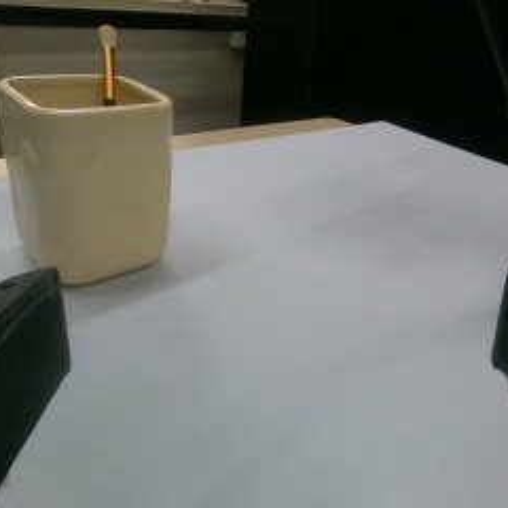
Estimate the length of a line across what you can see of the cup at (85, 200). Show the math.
Real size ≈ 13.5 cm
Opposite edges: (85, 75), (85, 282)
Size in pixels = 282 − 75 = 207 px
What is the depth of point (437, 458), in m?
0.21
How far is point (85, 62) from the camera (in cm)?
145.9
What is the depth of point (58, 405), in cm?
20.9
